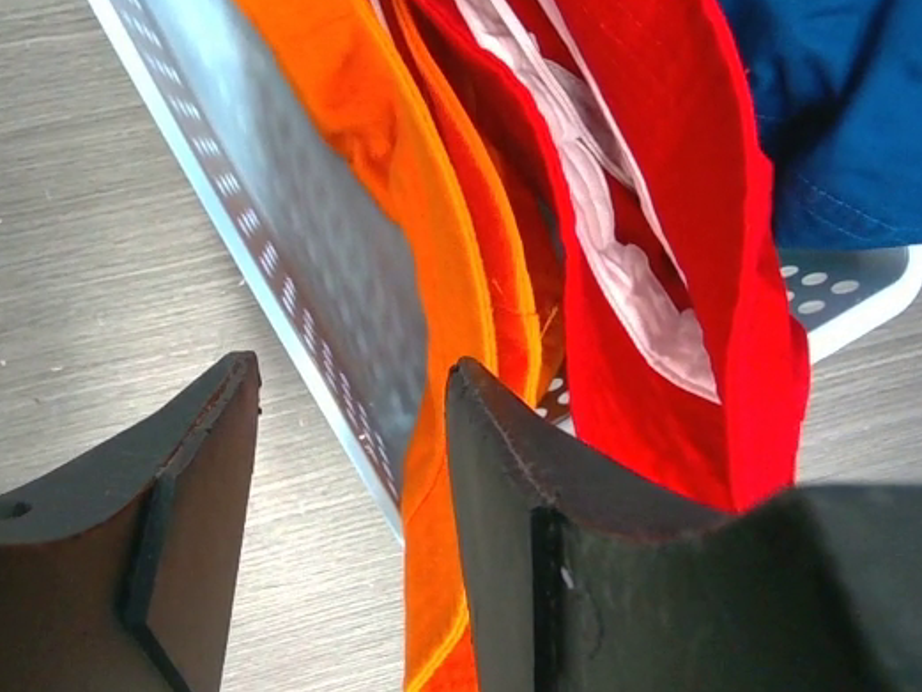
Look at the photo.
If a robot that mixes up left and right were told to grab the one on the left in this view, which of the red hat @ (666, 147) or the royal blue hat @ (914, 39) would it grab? The royal blue hat
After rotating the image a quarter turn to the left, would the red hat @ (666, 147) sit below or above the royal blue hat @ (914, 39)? Below
